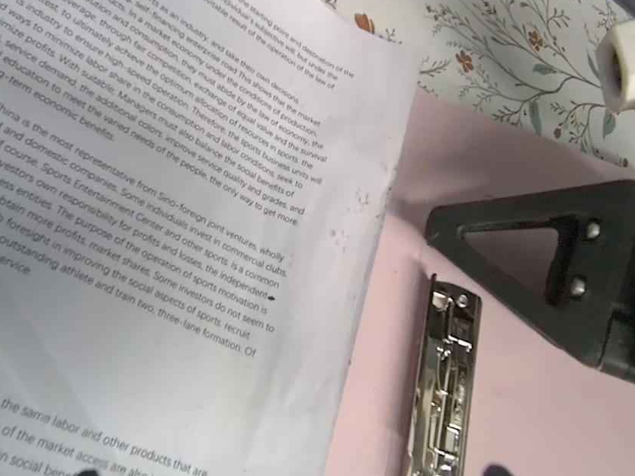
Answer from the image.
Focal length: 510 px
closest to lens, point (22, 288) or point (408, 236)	Point (22, 288)
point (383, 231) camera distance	10 inches
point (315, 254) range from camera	9 inches
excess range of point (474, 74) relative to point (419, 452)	4 inches
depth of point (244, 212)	9 inches
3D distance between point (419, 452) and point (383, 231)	4 inches
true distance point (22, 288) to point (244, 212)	3 inches
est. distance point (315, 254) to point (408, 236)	2 inches
